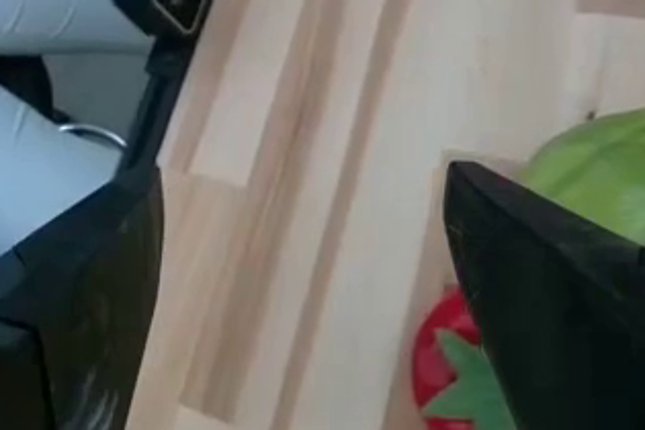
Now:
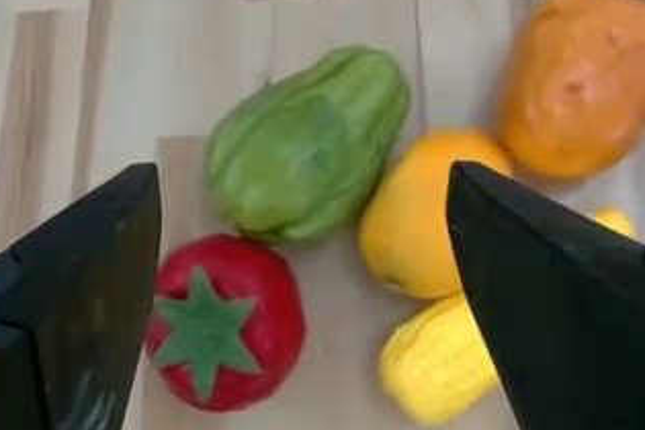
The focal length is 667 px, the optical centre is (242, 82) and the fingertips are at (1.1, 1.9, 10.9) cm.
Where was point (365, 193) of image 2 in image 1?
out of view
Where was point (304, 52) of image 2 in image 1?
out of view
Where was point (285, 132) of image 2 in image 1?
[637, 173]
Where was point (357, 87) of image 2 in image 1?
out of view
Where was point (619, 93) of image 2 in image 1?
out of view
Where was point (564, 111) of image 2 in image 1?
out of view
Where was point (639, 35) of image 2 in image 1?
out of view
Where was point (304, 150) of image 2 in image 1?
out of view
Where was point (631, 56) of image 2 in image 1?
out of view
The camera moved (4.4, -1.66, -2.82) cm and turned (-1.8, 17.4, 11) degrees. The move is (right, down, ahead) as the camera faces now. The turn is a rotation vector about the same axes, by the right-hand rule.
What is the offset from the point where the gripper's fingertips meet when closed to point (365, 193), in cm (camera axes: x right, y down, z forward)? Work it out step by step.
Match in image 1: out of view, so can't triangulate
Estimated depth: about 28.0 cm
Right of the camera = (x - centre x) * depth / focal length = (365 - 242) * 28.0 / 667 = 5.2 cm
Down from the camera = (y - centre y) * depth / focal length = (193 - 82) * 28.0 / 667 = 4.7 cm
Offset = (right, down, depth) - fingertips = (5.2, 4.7, 28.0) - (1.1, 1.9, 10.9) = (4.1, 2.8, 17.1) cm
Between the fingers? no
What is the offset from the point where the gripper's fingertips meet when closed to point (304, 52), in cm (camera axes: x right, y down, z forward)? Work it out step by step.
Match in image 1: out of view, so can't triangulate
Estimated depth: about 34.2 cm
Right of the camera = (x - centre x) * depth / focal length = (304 - 242) * 34.2 / 667 = 3.2 cm
Down from the camera = (y - centre y) * depth / focal length = (52 - 82) * 34.2 / 667 = -1.5 cm
Offset = (right, down, depth) - fingertips = (3.2, -1.5, 34.2) - (1.1, 1.9, 10.9) = (2.1, -3.4, 23.3) cm
Between the fingers? no
